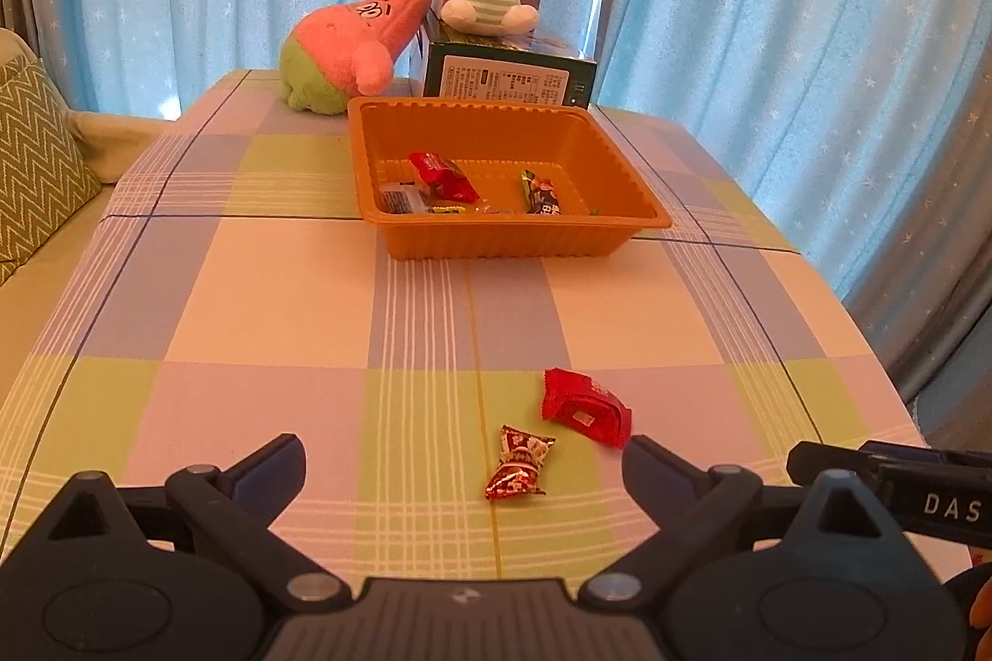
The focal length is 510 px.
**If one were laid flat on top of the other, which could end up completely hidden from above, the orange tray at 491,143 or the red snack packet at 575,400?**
the red snack packet

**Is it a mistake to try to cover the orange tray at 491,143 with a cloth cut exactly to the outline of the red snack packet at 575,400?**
yes

